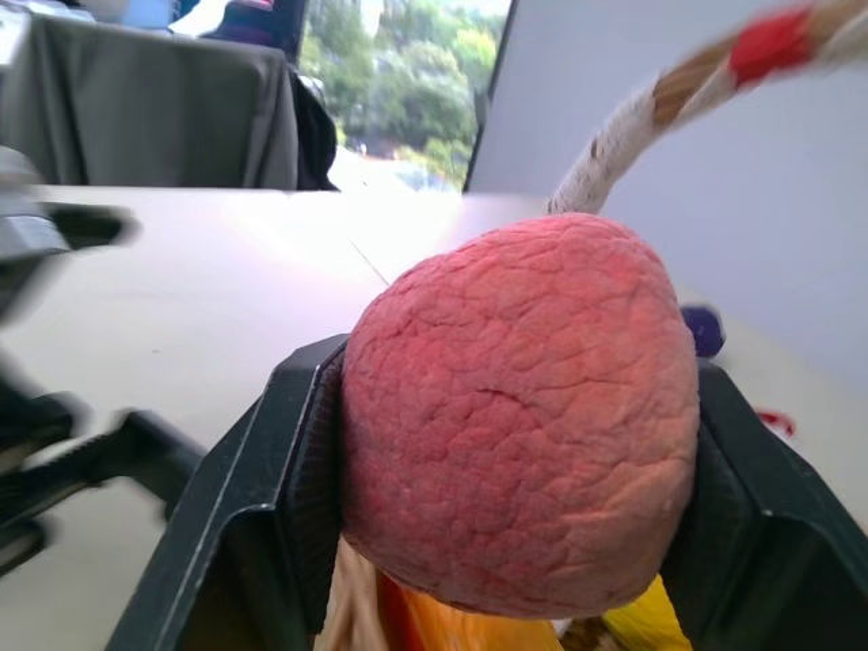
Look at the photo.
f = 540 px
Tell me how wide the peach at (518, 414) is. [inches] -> It measures about 1.8 in.
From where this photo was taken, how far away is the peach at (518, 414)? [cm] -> It's 6.4 cm away.
